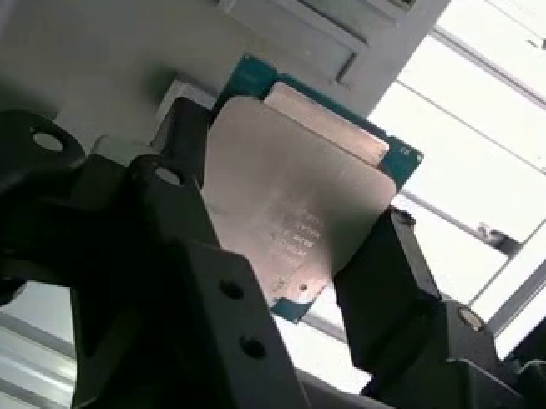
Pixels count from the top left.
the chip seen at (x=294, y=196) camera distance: 142 mm
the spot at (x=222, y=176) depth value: 139 mm
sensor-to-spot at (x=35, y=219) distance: 99 mm
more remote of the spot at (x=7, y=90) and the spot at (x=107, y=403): the spot at (x=7, y=90)
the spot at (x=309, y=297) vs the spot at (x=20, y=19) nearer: the spot at (x=309, y=297)
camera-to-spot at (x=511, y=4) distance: 259 mm
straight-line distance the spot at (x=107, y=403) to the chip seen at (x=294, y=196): 77 mm
